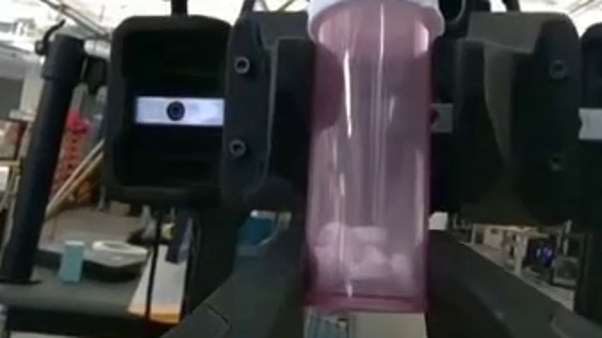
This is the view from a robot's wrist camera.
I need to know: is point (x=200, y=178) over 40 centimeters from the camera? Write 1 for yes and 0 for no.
0
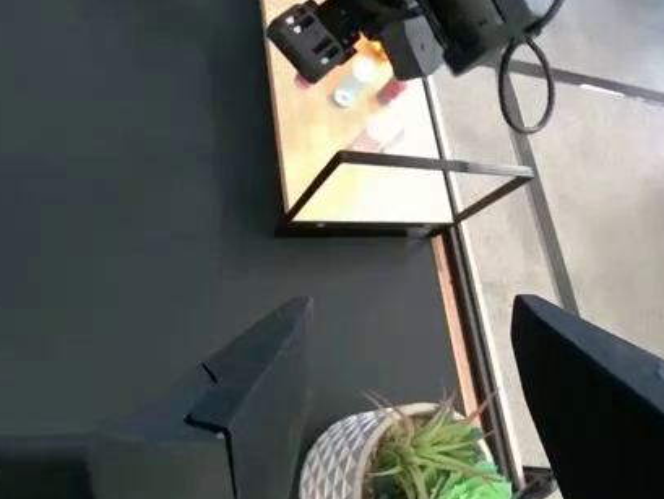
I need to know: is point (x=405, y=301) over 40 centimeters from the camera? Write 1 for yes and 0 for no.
1
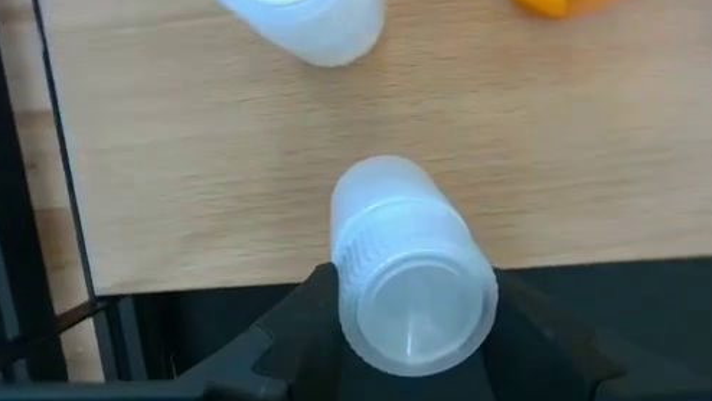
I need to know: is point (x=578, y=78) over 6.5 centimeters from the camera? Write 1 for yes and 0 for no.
1
